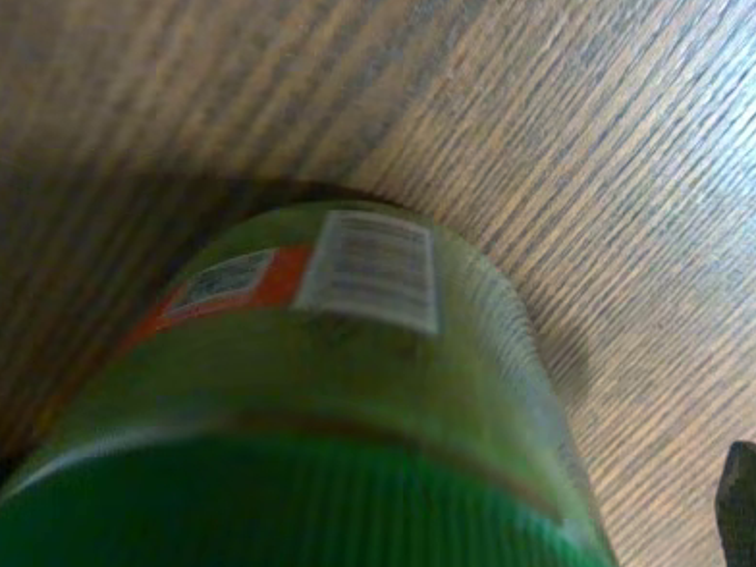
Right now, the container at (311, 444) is 53mm from the gripper tips.
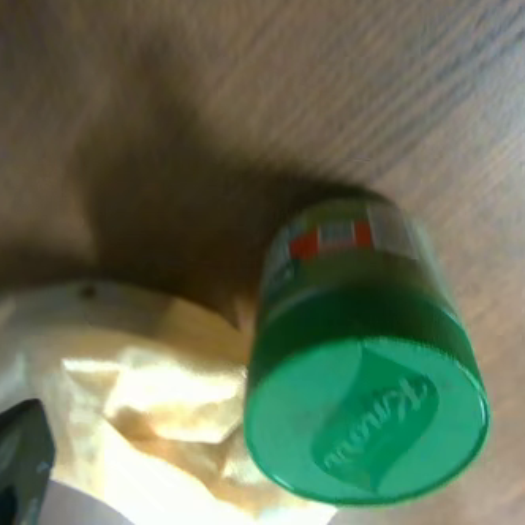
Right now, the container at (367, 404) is 37mm from the gripper tips.
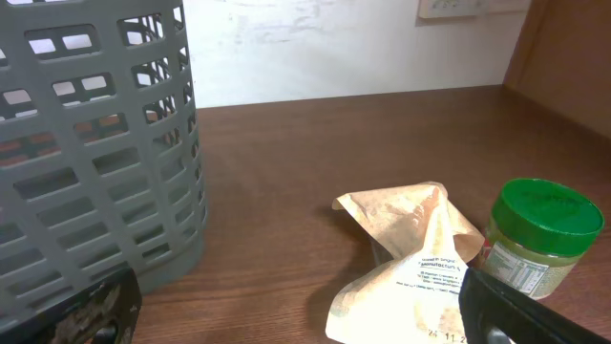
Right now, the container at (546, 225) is 212mm from the gripper tips.
